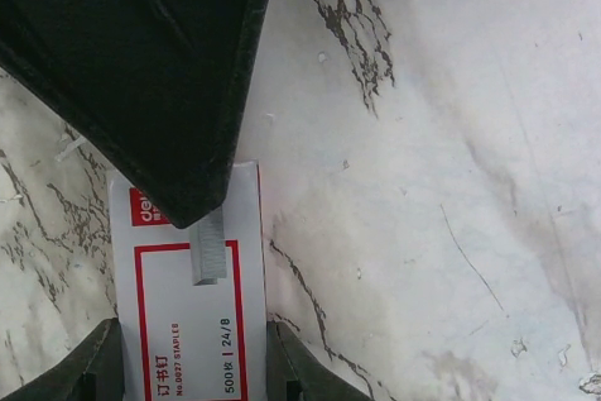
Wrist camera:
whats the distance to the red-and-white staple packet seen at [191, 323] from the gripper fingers Approximately 0.6 cm
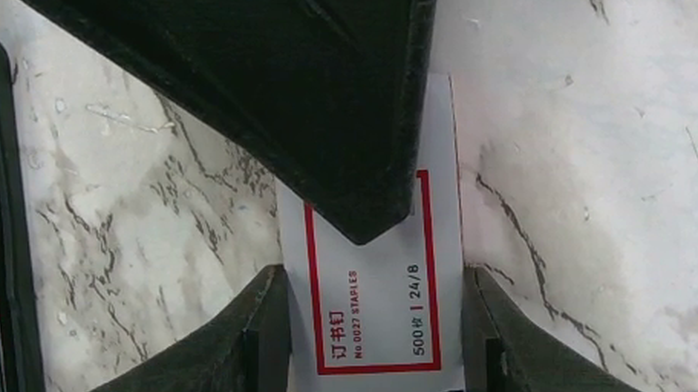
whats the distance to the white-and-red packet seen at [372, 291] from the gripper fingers Approximately 0.4 cm
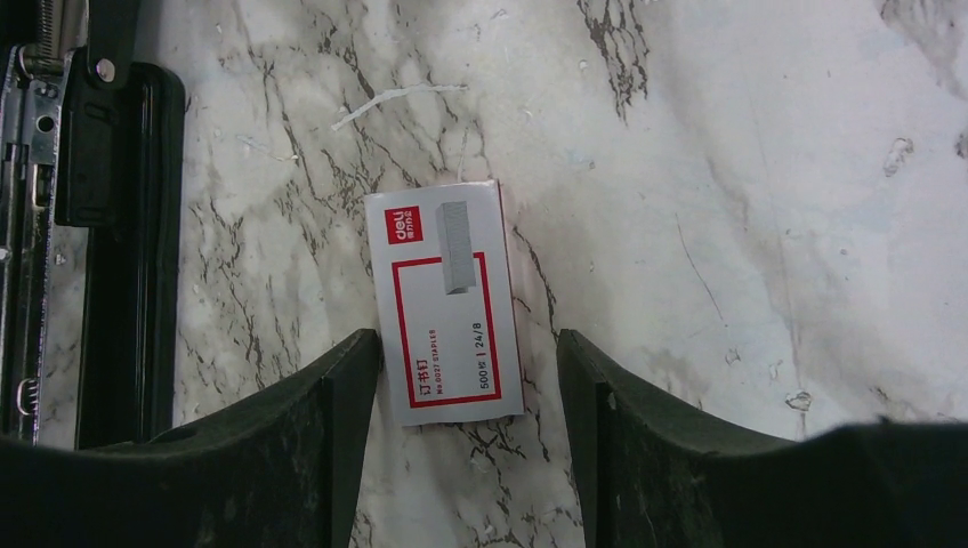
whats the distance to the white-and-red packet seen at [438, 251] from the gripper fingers Approximately 2.8 cm
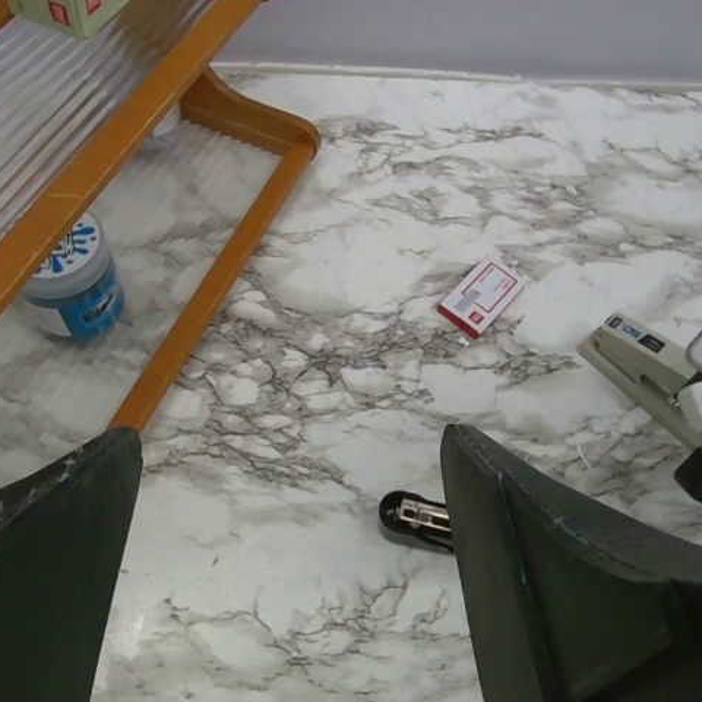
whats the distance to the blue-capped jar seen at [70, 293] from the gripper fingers Approximately 29.7 cm
